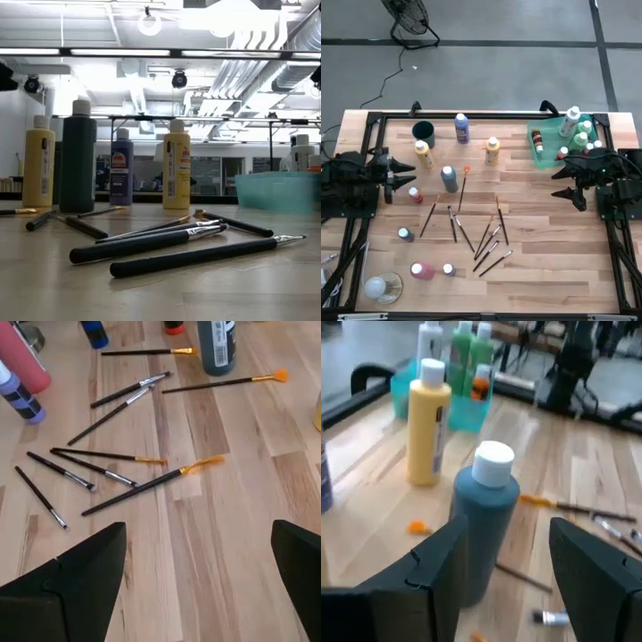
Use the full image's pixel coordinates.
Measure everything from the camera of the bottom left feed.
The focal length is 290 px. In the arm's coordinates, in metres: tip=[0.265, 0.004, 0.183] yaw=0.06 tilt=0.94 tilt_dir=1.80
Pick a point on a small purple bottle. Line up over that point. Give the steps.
Small purple bottle: at (15, 387)
Where the gripper would land: (235, 610)
Gap right in the image: about -0.266 m
Gap up in the image: about 0.280 m
Image right, in the arm's axes = (cos(yaw), sin(yaw)) = (cos(0.06), sin(0.06)) = (0.998, 0.060)
Image up, in the arm's axes = (-sin(yaw), cos(yaw)) = (-0.060, 0.998)
Move = gap right * image right + gap up * image up = -0.266 * (0.998, 0.060) + 0.280 * (-0.060, 0.998) = (-0.282, 0.263) m
New position = tip + move = (0.265, 0.004) + (-0.282, 0.263) = (-0.017, 0.267) m
Length of the move = sqrt((-0.282)^2 + 0.263^2) = 0.386 m
Lined up before moving (within 0.02 m)? 0.386 >= 0.02, so no
